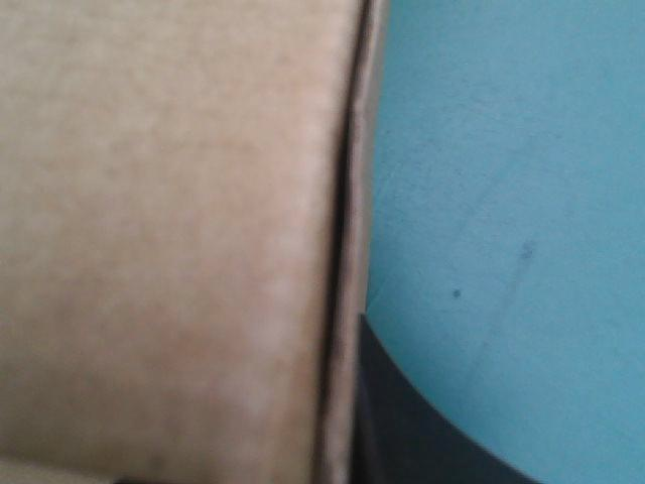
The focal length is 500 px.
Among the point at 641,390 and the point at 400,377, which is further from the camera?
the point at 641,390

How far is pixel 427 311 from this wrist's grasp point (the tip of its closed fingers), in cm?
12.2

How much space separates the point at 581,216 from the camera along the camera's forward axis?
23.4 centimetres

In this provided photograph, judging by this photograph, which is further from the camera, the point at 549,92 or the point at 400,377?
the point at 549,92

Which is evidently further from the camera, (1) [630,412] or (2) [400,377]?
(1) [630,412]

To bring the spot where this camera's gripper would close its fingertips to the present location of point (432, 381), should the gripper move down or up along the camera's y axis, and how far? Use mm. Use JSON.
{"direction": "down", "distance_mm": 42}

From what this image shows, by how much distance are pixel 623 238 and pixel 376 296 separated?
115 mm

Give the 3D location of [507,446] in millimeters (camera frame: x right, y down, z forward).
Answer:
(80, 98, 217)

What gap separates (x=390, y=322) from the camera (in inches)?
9.25

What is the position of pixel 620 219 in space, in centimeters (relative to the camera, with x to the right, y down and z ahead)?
(13.7, 0.0, 23.1)

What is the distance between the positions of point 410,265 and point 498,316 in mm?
45

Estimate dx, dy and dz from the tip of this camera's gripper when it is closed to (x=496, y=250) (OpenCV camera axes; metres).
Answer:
(0.081, -0.017, 0.113)

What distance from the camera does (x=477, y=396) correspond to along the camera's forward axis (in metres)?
0.223

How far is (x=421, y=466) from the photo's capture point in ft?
0.206

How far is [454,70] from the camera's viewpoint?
0.850ft

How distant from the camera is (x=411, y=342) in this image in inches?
9.11

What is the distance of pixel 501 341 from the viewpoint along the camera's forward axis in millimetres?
226

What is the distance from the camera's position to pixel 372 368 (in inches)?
3.62

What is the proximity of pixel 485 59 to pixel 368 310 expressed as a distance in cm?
14.1

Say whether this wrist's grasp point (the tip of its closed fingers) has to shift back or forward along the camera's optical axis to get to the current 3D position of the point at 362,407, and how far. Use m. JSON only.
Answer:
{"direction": "back", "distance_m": 0.040}

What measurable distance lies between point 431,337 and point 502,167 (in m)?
0.089

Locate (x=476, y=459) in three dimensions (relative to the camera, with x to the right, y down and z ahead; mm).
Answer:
(20, 32, 66)

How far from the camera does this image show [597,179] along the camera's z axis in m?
0.236

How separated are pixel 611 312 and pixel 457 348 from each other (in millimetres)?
69

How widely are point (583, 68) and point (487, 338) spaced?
0.142 metres
